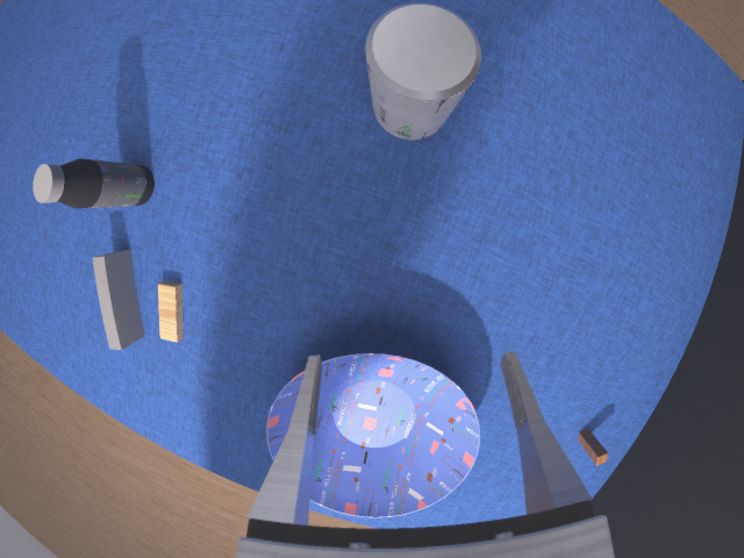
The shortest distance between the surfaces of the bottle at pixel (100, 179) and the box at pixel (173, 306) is 8.4 cm.
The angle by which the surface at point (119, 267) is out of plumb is 0 degrees.
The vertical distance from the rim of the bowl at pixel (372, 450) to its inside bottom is 5.6 cm.
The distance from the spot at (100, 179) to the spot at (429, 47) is 26.9 cm.
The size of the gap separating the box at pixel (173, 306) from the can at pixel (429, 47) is 24.6 cm.
